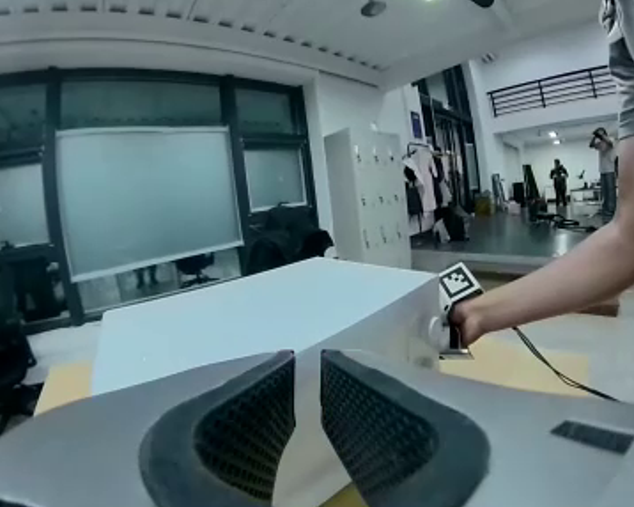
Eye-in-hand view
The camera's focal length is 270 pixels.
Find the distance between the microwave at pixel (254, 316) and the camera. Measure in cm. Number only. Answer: 32.6
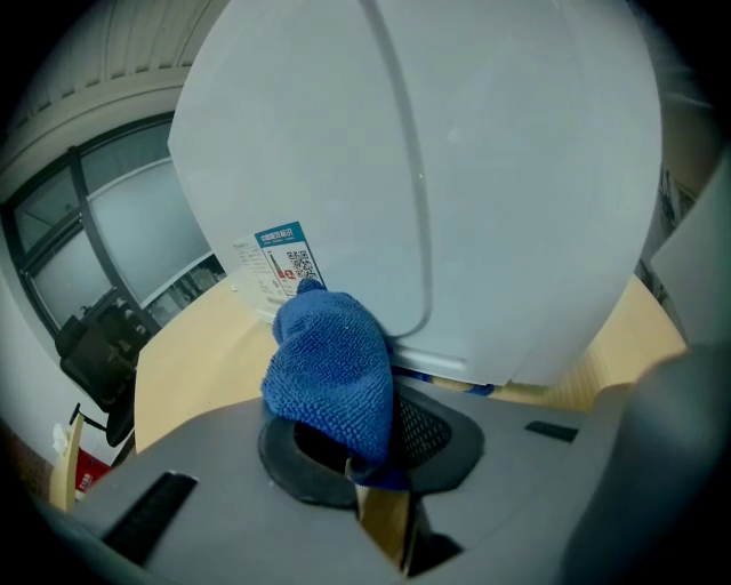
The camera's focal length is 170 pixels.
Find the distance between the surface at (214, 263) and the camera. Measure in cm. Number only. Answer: 174.2
